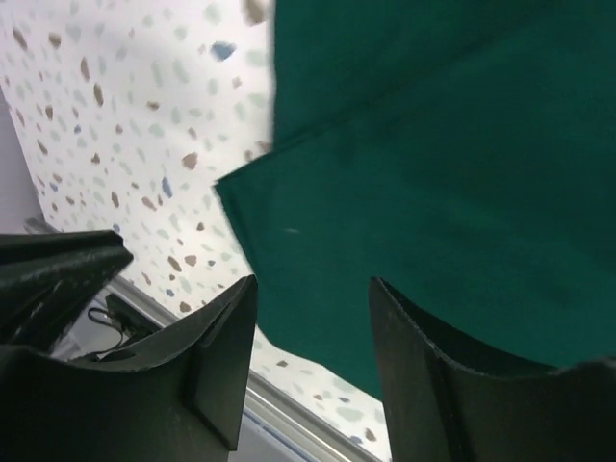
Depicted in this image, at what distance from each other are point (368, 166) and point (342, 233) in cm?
4.2

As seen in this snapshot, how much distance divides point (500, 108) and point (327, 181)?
9.1 centimetres

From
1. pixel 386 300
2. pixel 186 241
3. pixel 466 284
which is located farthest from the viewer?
pixel 186 241

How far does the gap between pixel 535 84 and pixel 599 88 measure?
2.3 cm

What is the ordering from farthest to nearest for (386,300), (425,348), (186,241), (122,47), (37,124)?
(37,124)
(186,241)
(122,47)
(386,300)
(425,348)

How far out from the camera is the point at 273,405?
45.6cm

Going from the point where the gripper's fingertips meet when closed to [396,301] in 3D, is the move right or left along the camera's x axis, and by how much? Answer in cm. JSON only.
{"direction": "right", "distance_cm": 2.5}

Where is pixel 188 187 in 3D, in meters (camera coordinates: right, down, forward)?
(-0.116, -0.045, 0.343)

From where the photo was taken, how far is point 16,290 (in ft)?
0.569

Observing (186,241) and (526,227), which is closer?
(526,227)

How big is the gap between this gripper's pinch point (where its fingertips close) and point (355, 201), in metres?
0.075

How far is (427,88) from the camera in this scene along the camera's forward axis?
0.179m

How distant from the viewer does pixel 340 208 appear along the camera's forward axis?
0.214 metres

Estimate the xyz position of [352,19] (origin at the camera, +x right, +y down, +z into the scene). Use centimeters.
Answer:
(1.8, -10.6, 18.3)

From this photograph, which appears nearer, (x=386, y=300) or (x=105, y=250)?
(x=386, y=300)

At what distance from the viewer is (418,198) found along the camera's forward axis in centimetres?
19.7

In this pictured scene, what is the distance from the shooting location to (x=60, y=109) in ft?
1.284

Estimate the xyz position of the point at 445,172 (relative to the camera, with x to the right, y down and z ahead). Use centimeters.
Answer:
(6.4, -3.2, 18.8)

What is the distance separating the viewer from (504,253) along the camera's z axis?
0.633 feet

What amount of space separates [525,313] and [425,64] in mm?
139

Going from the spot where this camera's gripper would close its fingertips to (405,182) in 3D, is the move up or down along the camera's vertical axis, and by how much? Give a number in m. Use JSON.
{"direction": "up", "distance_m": 0.046}

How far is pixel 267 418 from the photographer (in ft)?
1.580

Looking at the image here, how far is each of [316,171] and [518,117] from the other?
101mm

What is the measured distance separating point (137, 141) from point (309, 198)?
21.9 centimetres

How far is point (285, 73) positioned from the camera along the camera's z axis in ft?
0.678

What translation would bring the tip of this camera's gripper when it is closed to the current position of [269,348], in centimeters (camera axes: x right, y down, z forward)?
(-4.9, 10.2, 25.5)

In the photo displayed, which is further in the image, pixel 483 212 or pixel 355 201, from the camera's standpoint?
pixel 355 201
